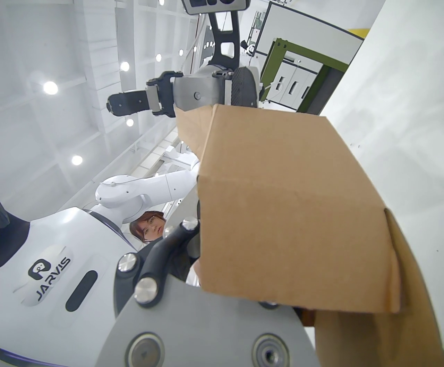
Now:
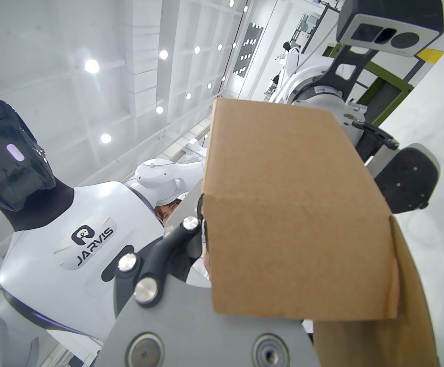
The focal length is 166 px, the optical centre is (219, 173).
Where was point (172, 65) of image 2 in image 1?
[136, 75]
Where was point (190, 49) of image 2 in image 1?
[152, 58]
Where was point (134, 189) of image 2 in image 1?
[95, 212]
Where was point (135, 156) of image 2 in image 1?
[112, 173]
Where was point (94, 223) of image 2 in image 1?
[50, 255]
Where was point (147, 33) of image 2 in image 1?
[104, 47]
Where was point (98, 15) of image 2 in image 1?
[49, 35]
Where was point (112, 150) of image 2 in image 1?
[86, 171]
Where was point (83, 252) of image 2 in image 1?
[41, 286]
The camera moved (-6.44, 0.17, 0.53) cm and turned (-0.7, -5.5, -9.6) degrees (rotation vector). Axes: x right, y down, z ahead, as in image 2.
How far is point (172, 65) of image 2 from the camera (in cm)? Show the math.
Match in image 1: (136, 75)
Lens distortion: small
With the camera's turn undone = (136, 75) rotated by (0.7, 5.5, 9.6) degrees = (171, 65)
Parallax in x = 171 - 172 = -1 px, too small to triangulate
Estimated depth ≈ 449.3 cm
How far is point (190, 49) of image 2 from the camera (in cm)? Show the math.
Match in image 1: (152, 58)
Lens distortion: small
With the camera's turn undone = (152, 58) rotated by (0.7, 5.5, 9.6) degrees = (189, 50)
Parallax in x = 189 - 190 = -1 px, too small to triangulate
Estimated depth ≈ 468.2 cm
